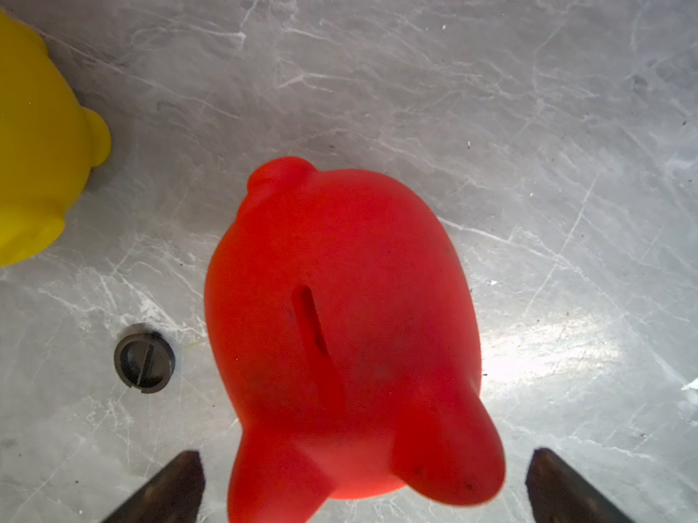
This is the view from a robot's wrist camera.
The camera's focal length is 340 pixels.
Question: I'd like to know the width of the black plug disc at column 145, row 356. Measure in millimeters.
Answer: Best guess: 36 mm.

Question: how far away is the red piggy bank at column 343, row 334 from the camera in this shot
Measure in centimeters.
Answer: It's roughly 9.5 cm from the lens.

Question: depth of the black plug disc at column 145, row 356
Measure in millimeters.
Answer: Looks like 202 mm.

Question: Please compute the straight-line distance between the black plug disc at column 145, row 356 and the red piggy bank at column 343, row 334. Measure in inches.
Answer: About 6.6 in, straight-line.

